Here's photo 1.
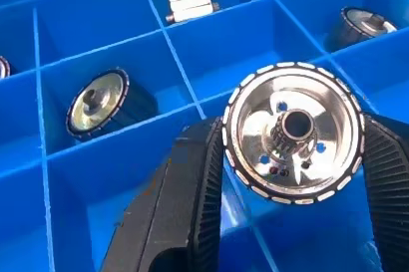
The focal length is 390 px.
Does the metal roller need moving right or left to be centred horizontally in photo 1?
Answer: Left
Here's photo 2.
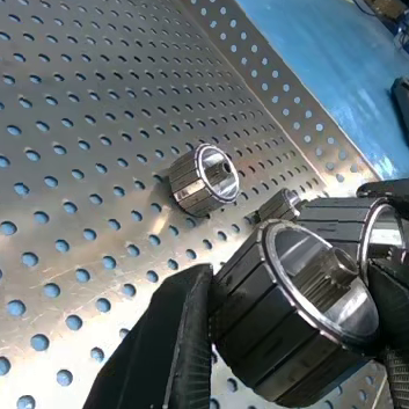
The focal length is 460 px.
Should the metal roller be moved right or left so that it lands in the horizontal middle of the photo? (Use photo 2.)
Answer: Left
